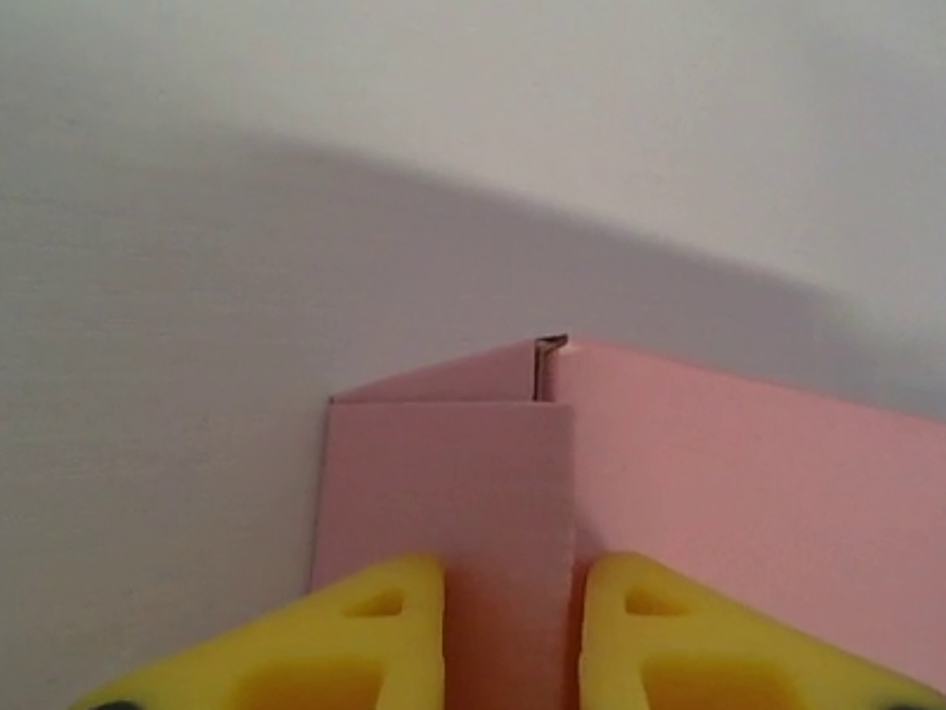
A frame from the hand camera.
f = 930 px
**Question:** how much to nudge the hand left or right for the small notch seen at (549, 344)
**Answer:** Close to 0.2 cm right.

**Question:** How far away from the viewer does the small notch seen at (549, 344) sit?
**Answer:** The camera is 9.2 cm from the small notch seen at (549, 344).

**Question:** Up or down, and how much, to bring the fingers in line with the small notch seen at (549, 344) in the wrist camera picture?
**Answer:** Offset is 2.4 cm up.

